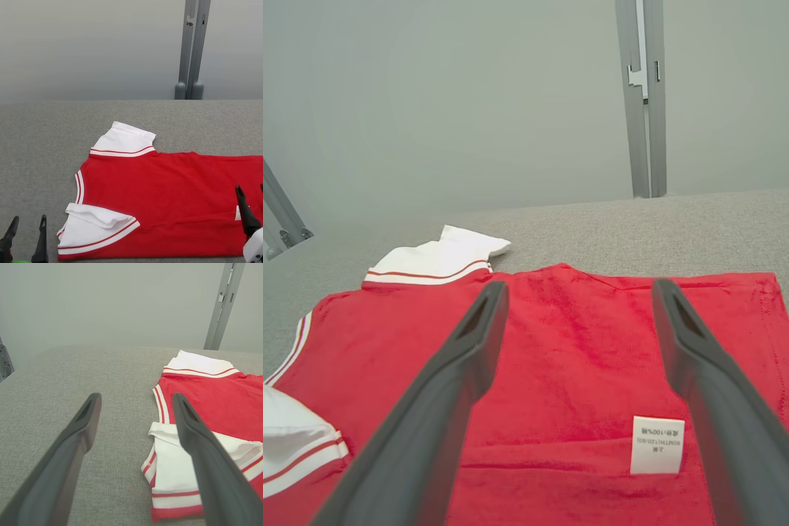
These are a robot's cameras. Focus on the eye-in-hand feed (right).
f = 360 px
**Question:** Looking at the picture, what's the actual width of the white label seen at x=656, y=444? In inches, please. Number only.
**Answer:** 1.0

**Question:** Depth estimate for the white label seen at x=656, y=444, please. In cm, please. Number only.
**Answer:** 18.5

